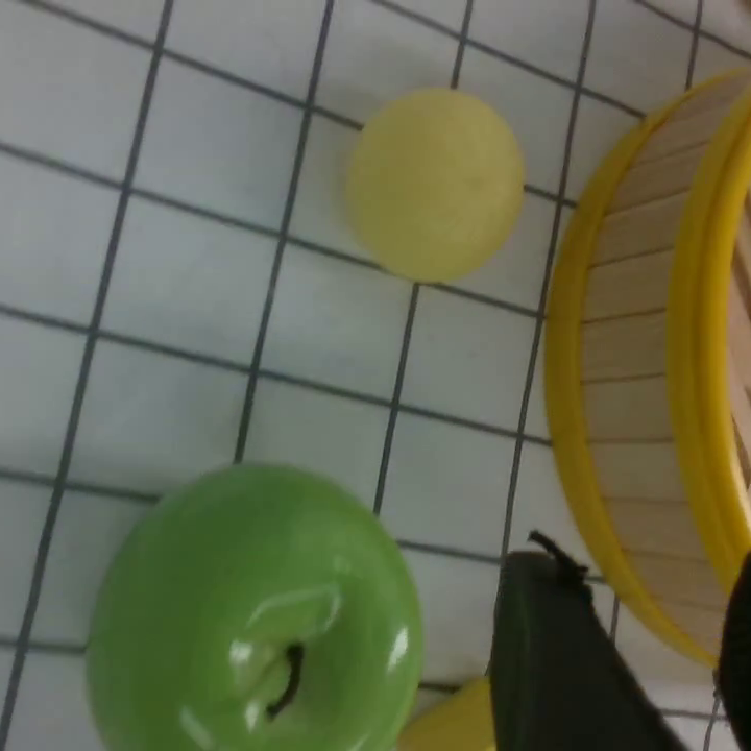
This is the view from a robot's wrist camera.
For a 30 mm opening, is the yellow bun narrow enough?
No.
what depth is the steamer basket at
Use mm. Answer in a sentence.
The steamer basket is at a depth of 257 mm.
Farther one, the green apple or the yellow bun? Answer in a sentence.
Comparing the green apple with the yellow bun, the object at greater depth is the yellow bun.
